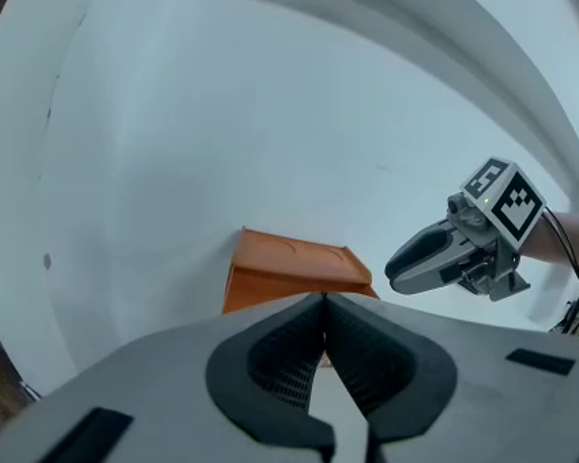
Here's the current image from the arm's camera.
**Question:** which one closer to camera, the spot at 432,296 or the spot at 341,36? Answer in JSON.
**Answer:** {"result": "spot at 341,36"}

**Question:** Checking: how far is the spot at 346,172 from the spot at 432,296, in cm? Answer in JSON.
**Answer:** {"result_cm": 46.9}

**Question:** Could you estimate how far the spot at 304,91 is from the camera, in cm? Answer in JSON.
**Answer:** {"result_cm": 39.4}

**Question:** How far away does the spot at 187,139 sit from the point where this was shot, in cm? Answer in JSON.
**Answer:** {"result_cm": 40.7}

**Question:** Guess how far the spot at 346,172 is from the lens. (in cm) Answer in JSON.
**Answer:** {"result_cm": 45.8}

